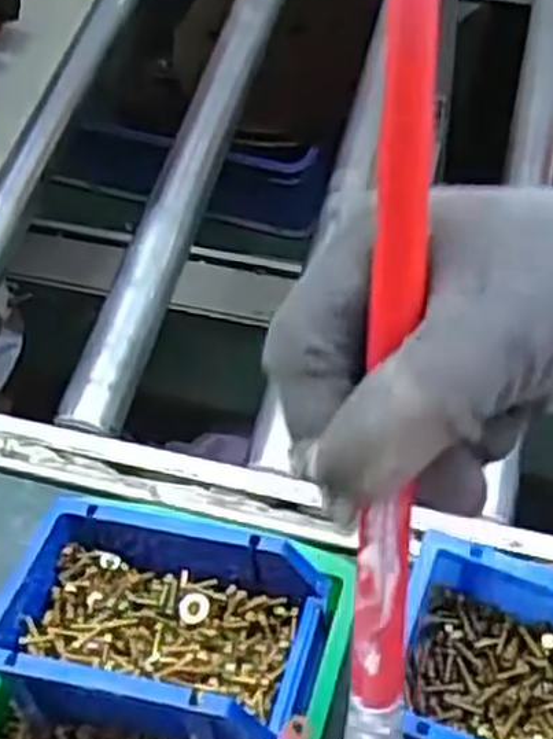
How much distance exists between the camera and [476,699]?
54.9 centimetres

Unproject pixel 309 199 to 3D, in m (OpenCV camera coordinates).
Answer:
(0.054, -0.276, 1.495)

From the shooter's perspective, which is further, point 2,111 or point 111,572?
point 2,111

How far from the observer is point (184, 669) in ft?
1.698

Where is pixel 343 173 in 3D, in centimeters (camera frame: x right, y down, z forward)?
(5.7, -16.6, 77.9)

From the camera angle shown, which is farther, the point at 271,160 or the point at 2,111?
the point at 271,160

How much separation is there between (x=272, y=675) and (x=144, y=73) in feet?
4.204

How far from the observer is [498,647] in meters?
0.559

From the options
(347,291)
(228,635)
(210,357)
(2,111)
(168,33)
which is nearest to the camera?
(347,291)

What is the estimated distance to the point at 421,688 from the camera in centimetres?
55.9

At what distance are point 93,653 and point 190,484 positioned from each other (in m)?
0.158

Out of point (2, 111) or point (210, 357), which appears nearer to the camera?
point (2, 111)

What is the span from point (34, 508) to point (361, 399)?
1.493 feet

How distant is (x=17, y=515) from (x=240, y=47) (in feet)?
1.569

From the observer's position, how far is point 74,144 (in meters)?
1.430

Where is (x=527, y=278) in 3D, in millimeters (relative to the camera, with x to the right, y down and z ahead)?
(64, -23, 233)

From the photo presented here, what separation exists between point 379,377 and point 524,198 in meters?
0.071

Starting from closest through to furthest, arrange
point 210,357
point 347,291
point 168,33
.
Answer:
1. point 347,291
2. point 210,357
3. point 168,33

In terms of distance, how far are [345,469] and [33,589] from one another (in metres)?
0.349

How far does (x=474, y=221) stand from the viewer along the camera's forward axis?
0.799 feet

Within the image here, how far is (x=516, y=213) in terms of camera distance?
24.7 cm

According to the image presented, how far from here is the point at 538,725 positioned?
0.537 meters

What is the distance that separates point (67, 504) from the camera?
0.541 metres
